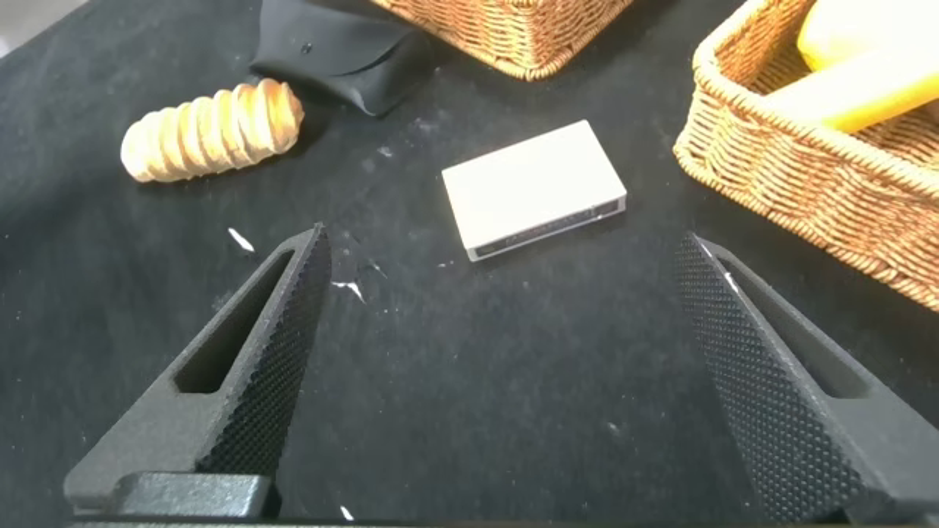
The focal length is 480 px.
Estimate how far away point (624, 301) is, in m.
0.25
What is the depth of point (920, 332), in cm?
21.6
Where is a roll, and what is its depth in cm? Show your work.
Location: (213, 131)
Opposite edges: (121, 160), (303, 109)
Size in pixels = √((303 - 121)² + (160 - 109)²) = 189 px
Physical size ≈ 15.0 cm
Distance from the camera = focal length · physical size / size in pixels = 480 · 15.0 / 189 = 38.1 cm
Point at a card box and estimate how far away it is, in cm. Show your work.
Location: (534, 187)
Opposite edges: (454, 216), (611, 163)
Size in pixels = √((611 - 454)² + (216 - 163)²) = 166 px
Physical size ≈ 9.7 cm
Distance from the camera = focal length · physical size / size in pixels = 480 · 9.7 / 166 = 28.0 cm
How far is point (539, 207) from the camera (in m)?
0.27
